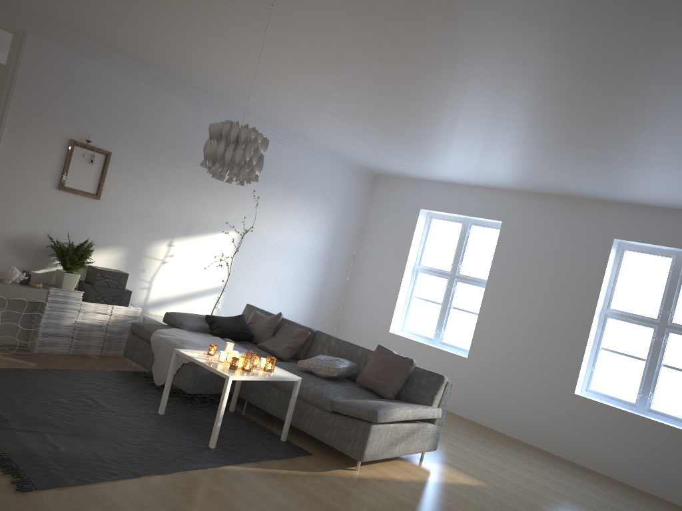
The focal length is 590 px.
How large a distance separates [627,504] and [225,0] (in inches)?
202

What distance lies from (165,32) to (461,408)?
17.0 ft

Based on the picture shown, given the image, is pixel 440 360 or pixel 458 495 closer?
pixel 458 495

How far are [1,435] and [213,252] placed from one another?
3563 mm

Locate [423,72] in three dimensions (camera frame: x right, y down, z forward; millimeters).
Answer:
(549, -1272, 3910)

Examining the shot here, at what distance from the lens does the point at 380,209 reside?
8374mm

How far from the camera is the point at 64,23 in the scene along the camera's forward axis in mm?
4879

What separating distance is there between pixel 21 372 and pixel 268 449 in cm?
203

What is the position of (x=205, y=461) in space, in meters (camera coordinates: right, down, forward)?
(-0.86, 1.24, 3.73)

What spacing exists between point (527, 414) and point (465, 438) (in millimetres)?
970

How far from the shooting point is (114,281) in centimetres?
566

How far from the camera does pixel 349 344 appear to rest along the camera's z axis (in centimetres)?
549

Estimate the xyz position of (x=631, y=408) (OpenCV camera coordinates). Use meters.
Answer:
(3.01, 1.49, 6.12)

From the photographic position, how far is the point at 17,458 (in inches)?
123

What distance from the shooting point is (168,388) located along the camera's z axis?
14.5 ft

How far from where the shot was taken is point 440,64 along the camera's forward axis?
3.70 metres

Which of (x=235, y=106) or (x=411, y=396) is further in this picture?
(x=235, y=106)

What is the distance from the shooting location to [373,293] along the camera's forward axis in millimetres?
8220

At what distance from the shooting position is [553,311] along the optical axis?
6592 millimetres

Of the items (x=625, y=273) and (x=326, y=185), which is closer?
(x=625, y=273)

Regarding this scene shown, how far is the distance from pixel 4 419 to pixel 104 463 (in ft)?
2.49

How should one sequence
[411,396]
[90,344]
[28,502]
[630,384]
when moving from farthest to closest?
[630,384] > [90,344] > [411,396] > [28,502]

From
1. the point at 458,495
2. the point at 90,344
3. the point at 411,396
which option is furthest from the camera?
the point at 90,344
